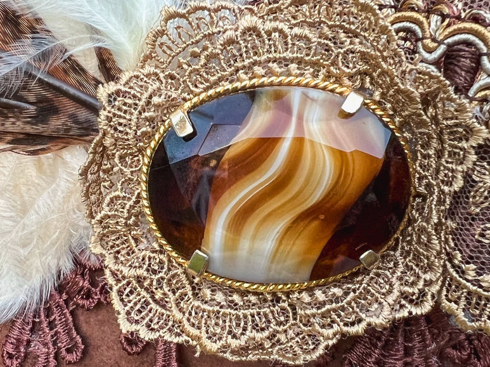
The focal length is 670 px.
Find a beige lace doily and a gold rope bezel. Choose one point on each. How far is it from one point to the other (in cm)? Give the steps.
Beige lace doily: pixel (274, 53), depth: about 10.1 cm
Gold rope bezel: pixel (243, 88), depth: about 10.0 cm
Difference across the image: about 0.7 cm
Depth difference = 10.1 - 10.0 = 0.1 cm
Total distance = sqrt(difference across the image^2 + depth difference^2) = sqrt(0.7^2 + 0.1^2) = 0.7 cm
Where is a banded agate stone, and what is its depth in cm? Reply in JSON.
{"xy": [279, 185], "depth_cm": 10.0}
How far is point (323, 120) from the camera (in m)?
0.10
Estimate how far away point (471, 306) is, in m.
0.10
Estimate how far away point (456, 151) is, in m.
0.10
